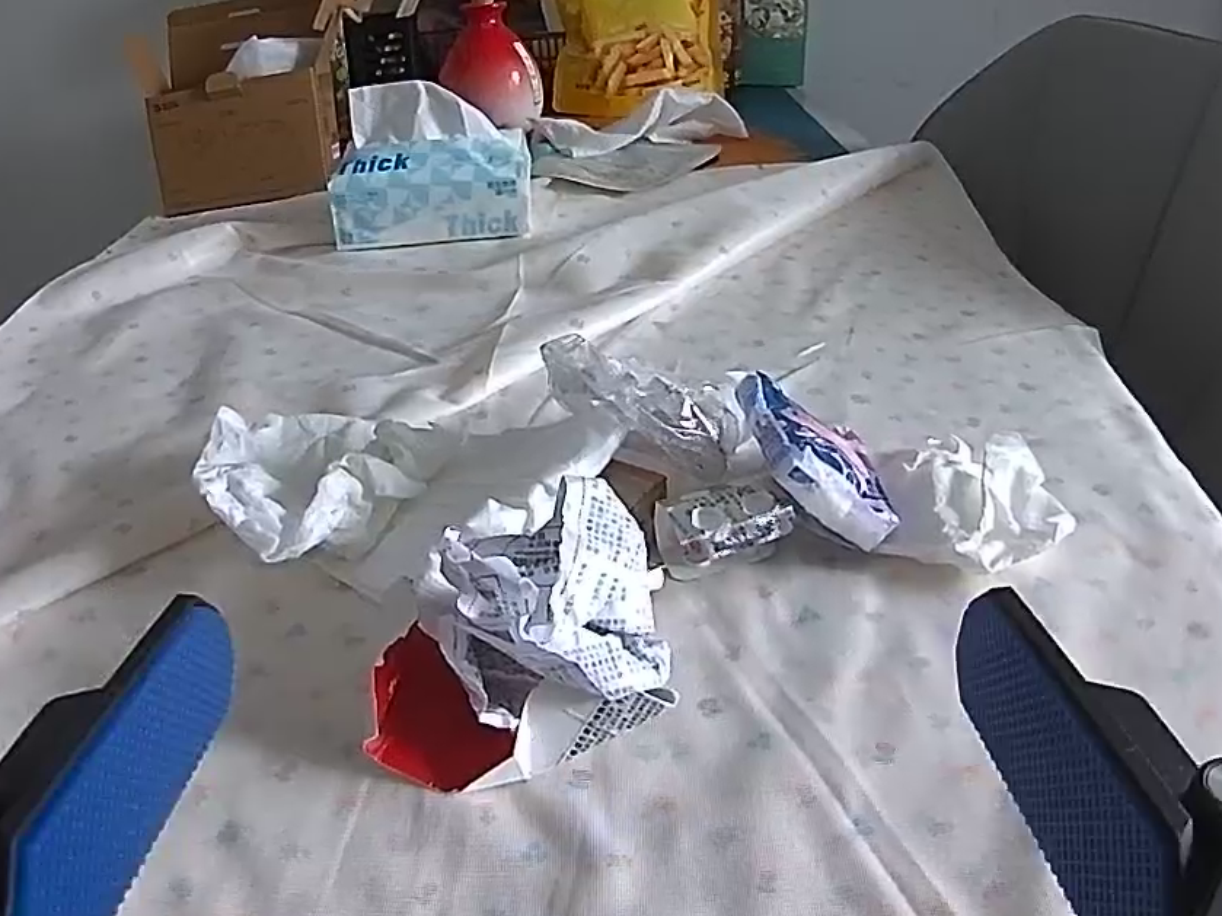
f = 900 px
The blue tissue box at (431, 187) is staying where it is; to get the white tissue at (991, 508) there, must it go farther from the camera or closer to it?
1) closer
2) farther
2)

In the photo, is the white tissue right or left of the blue tissue box at (431, 187)?
1) right
2) left
1)

Is a finger opening of 5.4 centimetres wide enough for the blue tissue box at (431, 187)?
1) Yes
2) No
2)

Down or up: in the picture, where is the blue tissue box at (431, 187) compared with the white tissue?
1) up
2) down
1)

